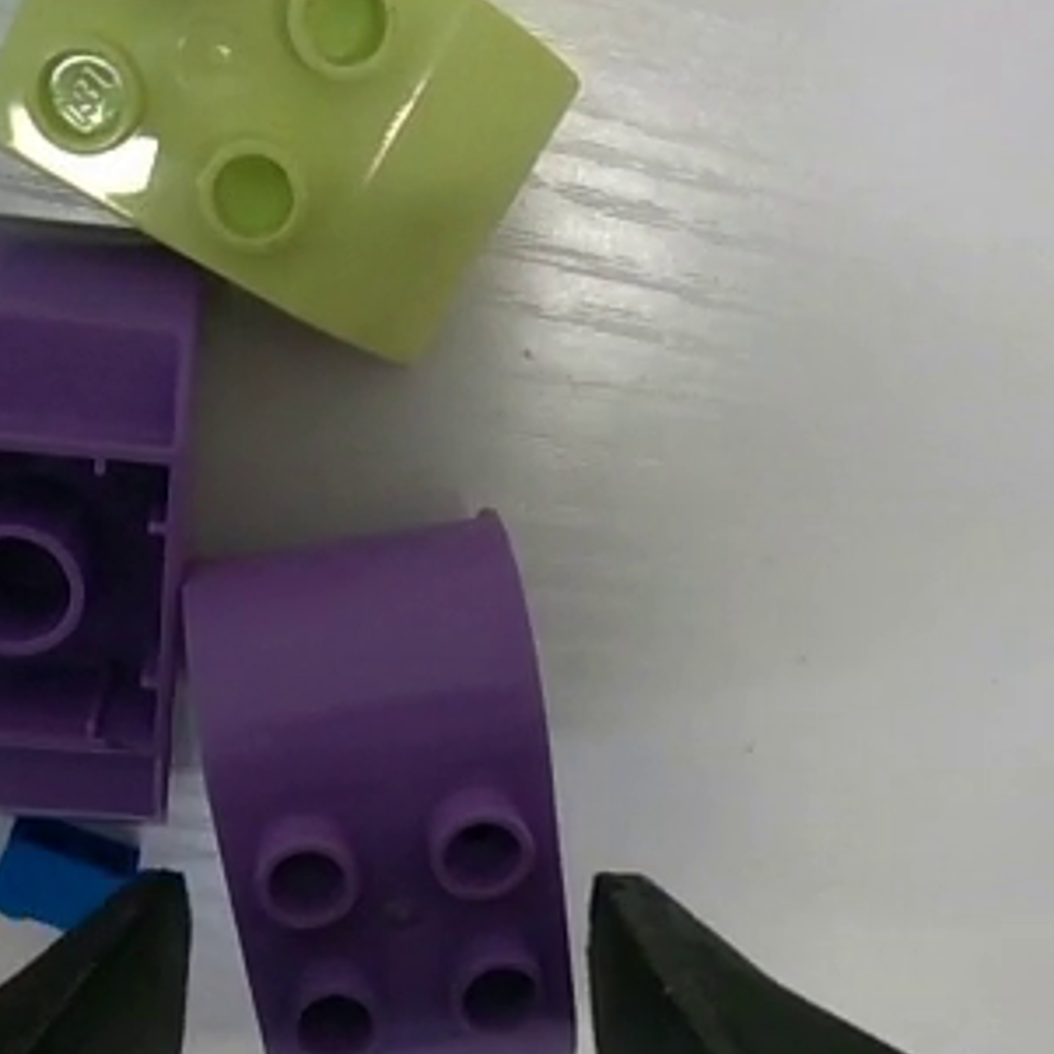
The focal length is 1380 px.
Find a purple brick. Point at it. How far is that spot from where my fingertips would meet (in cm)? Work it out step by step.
Where the fingertips would meet: at (384, 900), depth ≈ 14.9 cm
Purple brick: at (365, 674), depth ≈ 12.7 cm
Ahead = object depth - fingertip depth = 12.7 - 14.9 = -2.2 cm
Right of the fingertips ≈ -0.1 cm
Down from the fingertips ≈ -2.4 cm
Total distance = √(ahead² + right² + down²) = √((-2.2)² + (-0.1)² + (-2.4)²) = 3.3 cm
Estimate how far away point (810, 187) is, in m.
0.144
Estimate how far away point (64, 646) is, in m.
0.141
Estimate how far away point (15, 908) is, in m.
0.163
